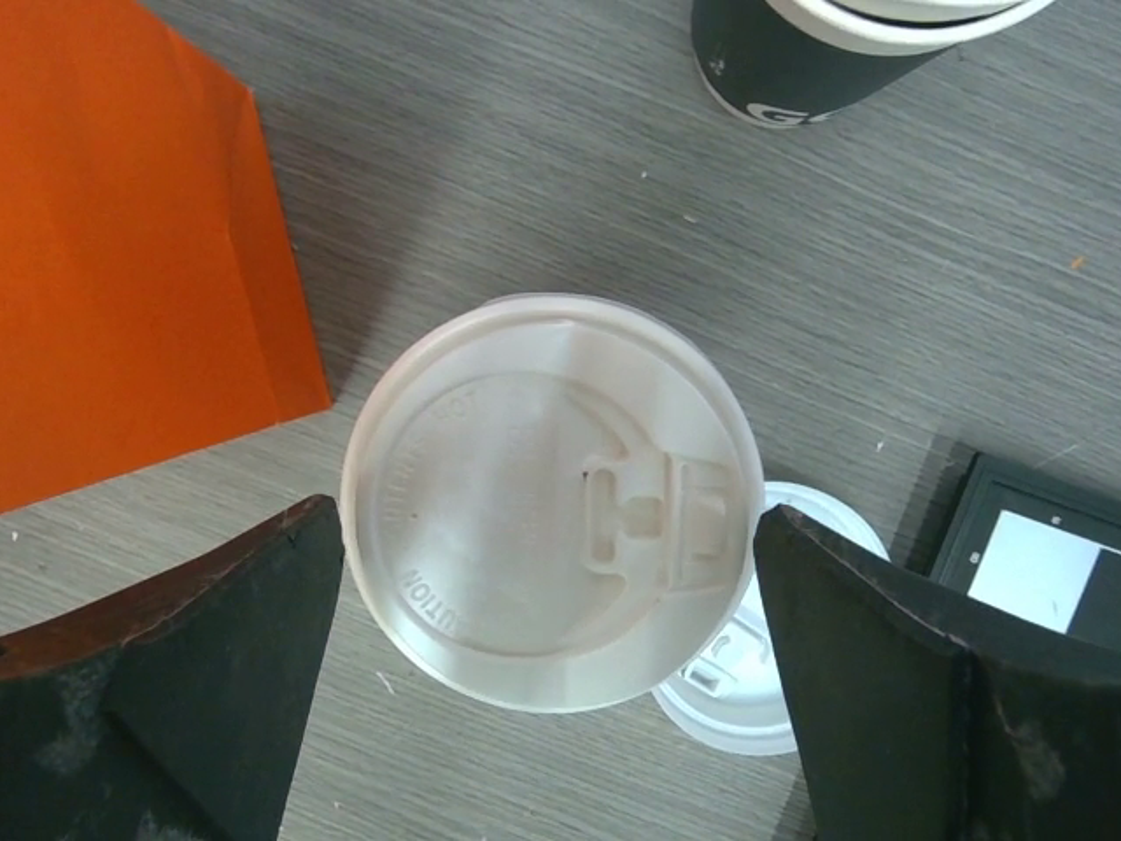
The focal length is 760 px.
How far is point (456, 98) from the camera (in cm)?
25.7
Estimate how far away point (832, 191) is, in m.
0.259
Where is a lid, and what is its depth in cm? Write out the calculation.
Location: (552, 482)
Edge pixels: (550, 296), (550, 710)
Apparent size = 710 - 296 = 414 px
True size ≈ 8.4 cm
Distance = focal length * true size / apparent size = 760 * 8.4 / 414 = 15.4 cm
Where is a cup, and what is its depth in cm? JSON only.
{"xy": [796, 56], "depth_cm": 18.3}
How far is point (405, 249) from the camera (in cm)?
26.2
